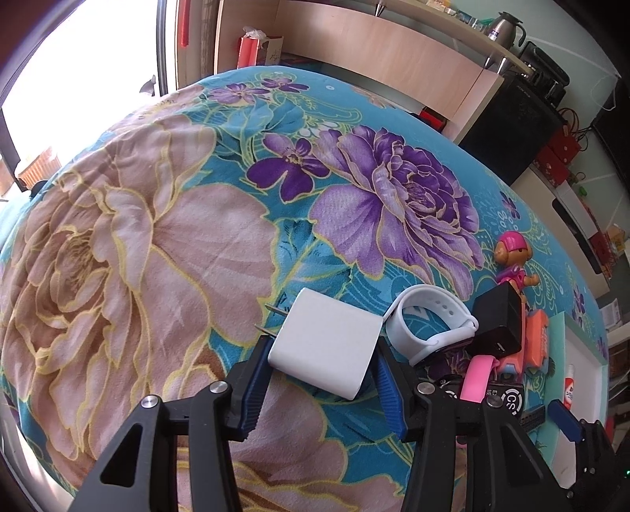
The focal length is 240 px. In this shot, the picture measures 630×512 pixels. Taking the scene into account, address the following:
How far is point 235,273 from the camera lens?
5.24 inches

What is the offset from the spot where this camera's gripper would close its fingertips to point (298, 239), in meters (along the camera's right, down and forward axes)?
(-0.014, -0.060, 0.024)

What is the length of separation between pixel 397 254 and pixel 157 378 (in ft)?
0.571

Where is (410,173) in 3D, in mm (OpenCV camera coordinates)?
(95, -110, 224)

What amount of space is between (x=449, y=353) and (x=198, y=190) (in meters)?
0.210

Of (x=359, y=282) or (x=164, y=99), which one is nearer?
(x=359, y=282)

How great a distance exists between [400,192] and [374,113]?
0.524ft

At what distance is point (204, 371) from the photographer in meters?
0.107

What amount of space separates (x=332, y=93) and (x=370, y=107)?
5.8cm

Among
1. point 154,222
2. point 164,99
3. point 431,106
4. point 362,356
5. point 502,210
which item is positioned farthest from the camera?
point 431,106

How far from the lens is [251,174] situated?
0.167m

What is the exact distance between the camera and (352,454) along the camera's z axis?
10.4cm

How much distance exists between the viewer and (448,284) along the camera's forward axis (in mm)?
170

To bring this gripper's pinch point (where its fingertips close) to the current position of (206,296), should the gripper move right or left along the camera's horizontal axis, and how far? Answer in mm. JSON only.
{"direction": "left", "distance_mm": 62}

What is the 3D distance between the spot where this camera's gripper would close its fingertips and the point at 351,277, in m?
0.045

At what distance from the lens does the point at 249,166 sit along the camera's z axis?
6.66 inches

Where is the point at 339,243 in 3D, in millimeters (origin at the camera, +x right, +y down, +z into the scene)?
(13, -23, 161)

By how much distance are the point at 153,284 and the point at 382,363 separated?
5.10 inches

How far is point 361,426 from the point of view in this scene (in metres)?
0.112

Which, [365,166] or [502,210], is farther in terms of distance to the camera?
[502,210]

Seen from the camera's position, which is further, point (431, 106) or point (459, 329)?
point (431, 106)

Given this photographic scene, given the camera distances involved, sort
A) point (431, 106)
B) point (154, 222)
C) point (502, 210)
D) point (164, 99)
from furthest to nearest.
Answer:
1. point (431, 106)
2. point (502, 210)
3. point (164, 99)
4. point (154, 222)

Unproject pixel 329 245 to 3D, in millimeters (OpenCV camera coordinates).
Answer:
(7, -22, 159)

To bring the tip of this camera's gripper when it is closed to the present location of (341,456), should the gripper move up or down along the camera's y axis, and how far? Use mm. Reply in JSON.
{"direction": "down", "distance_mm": 60}

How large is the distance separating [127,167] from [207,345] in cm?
15.9

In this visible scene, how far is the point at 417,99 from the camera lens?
964 mm

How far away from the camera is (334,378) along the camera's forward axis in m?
0.097
